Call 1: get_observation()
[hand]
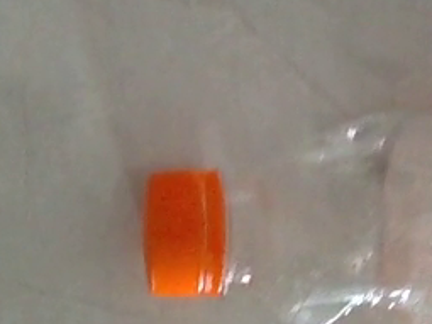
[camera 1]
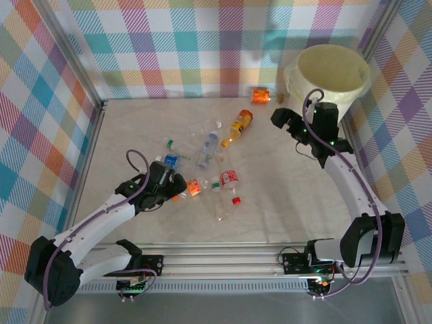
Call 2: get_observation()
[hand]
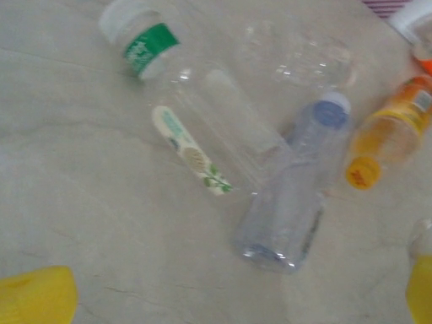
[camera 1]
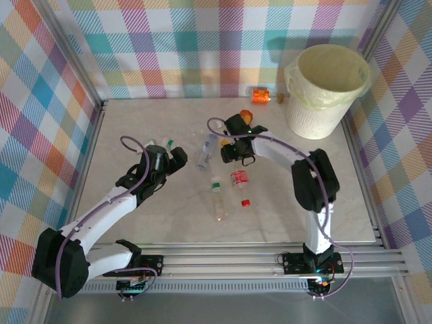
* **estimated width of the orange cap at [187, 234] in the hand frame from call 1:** 2 cm
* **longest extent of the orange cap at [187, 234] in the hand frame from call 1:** 3 cm
